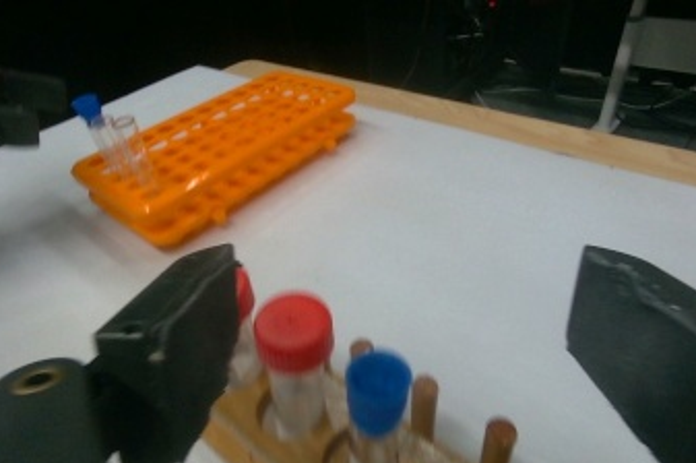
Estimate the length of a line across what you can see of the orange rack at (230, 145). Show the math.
Actual span ≈ 24.5 cm
Edges: (107, 212), (353, 96)
Span in the image = √((353 - 107)² + (212 - 96)²) = 272 px
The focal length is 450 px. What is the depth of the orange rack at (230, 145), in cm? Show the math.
Distance = focal length × actual span / span in the image = 450 × 24.5 / 272 = 40.5 cm
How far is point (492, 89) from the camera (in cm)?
201.1
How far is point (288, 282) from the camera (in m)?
0.32
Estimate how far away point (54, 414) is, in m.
0.06
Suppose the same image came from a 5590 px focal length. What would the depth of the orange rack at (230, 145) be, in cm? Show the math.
Distance = focal length × actual span / span in the image = 5590 × 24.5 / 272 = 503.5 cm
